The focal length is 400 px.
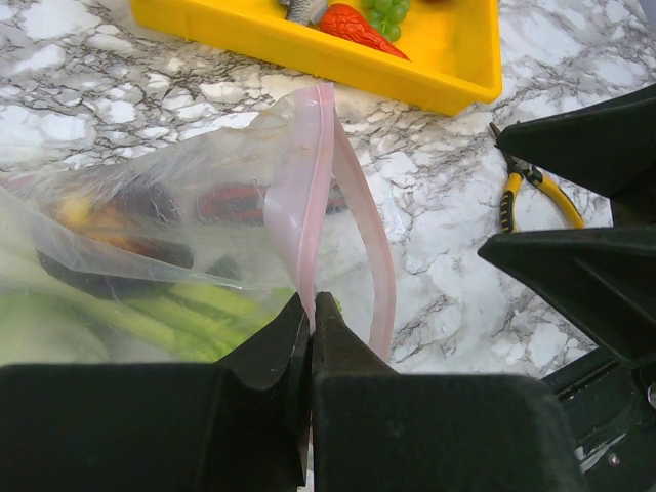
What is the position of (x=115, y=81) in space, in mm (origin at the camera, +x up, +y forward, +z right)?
(147, 345, -187)

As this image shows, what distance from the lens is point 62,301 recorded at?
0.861 ft

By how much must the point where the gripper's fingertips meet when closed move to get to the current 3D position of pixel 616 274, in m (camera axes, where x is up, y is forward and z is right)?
(0.010, 0.007, 0.119)

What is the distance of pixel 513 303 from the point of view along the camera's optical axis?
0.427 m

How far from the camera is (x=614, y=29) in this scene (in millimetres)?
617

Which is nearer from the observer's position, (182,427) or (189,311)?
(182,427)

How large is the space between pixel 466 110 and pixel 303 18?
211 mm

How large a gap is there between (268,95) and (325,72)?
6.2 centimetres

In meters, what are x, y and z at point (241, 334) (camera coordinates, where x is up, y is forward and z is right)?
(-0.057, 0.274, -0.061)

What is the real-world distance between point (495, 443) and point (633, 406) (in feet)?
1.823

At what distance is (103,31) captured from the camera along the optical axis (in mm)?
352

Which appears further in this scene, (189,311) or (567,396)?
(567,396)

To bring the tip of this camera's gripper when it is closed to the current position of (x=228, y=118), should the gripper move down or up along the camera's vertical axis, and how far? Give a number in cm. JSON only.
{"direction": "up", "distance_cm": 14.2}

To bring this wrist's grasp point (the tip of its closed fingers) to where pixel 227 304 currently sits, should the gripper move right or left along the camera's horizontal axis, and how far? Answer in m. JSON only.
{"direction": "left", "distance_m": 0.066}

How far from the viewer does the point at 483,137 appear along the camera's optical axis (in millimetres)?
471

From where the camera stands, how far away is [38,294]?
0.259 meters

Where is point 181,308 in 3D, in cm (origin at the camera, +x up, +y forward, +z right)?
(-3.9, 27.4, -10.2)

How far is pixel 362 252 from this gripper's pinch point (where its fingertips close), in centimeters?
23.8

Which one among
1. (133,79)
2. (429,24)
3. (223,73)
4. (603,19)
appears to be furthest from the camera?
(603,19)

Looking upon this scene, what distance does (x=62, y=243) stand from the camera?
0.262 metres

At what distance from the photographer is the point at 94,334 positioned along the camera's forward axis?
0.268 meters

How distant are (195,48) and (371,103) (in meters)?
0.183

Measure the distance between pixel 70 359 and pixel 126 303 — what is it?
50 millimetres

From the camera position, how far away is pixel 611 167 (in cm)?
22.5

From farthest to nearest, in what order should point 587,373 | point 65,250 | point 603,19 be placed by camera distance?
point 603,19, point 587,373, point 65,250

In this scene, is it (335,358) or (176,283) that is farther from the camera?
(176,283)

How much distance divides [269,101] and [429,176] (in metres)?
0.184
